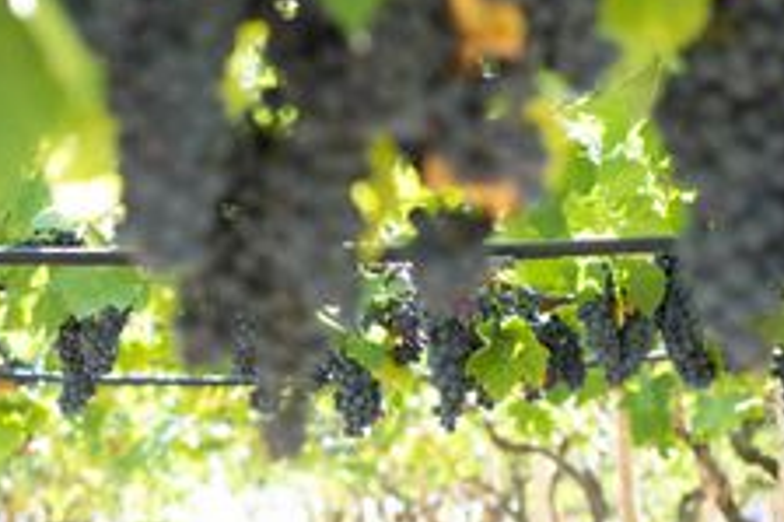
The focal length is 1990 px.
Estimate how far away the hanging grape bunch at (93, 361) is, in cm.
480.9
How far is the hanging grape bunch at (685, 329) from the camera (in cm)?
388.3
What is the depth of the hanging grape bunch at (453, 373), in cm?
449.2
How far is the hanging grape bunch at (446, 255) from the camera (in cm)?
167.8
